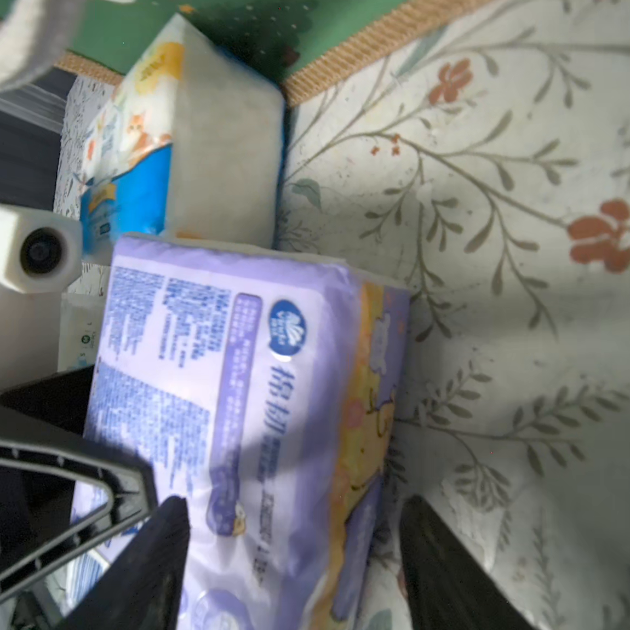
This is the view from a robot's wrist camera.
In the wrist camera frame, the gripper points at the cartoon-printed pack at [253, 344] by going up.
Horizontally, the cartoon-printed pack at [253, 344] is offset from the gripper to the left.
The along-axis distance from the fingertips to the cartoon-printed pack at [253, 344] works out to 24 mm.
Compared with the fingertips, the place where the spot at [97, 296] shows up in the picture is higher.
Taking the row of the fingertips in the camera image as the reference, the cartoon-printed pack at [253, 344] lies above it.
